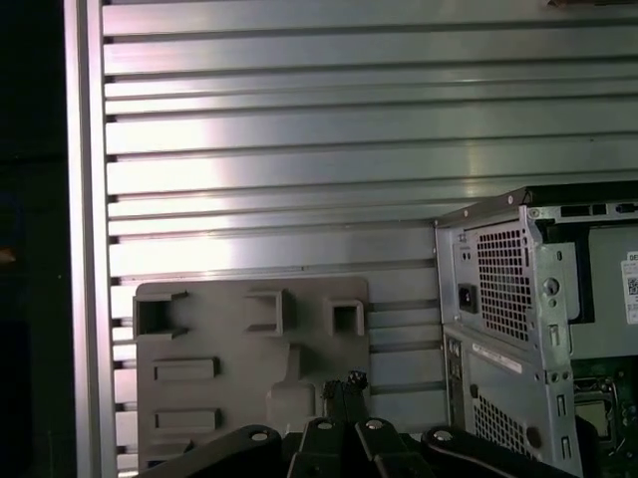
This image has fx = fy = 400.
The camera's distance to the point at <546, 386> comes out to 8.4 in.
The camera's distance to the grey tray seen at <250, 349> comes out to 14.6 in.
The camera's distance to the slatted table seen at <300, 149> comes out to 15.3 in.
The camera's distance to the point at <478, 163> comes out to 15.4 in.
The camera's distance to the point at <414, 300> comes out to 15.1 in.
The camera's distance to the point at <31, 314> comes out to 45.6 in.
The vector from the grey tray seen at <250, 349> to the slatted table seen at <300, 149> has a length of 7.8 in.
